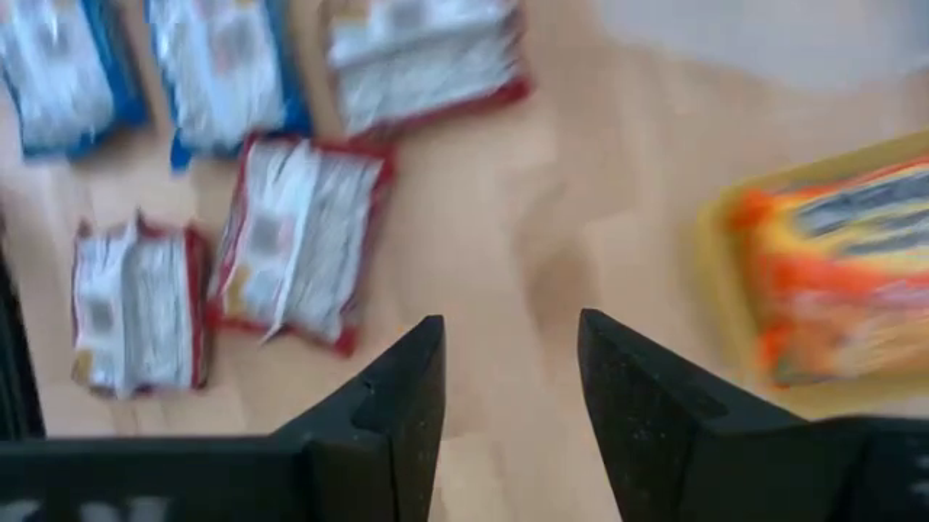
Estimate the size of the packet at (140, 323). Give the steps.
Real size ≈ 13.6 cm
Endpoints: (140, 215), (140, 390)
Size in pixels = 390 - 215 = 175 px
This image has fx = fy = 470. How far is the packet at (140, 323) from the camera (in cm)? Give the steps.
Depth = focal length · real size / size in pixels = 470 · 13.6 / 175 = 36.5 cm
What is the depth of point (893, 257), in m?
0.22
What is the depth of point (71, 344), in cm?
40.7
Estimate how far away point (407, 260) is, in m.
0.35
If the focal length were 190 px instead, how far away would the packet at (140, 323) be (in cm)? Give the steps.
Depth = focal length · real size / size in pixels = 190 · 13.6 / 175 = 14.8 cm
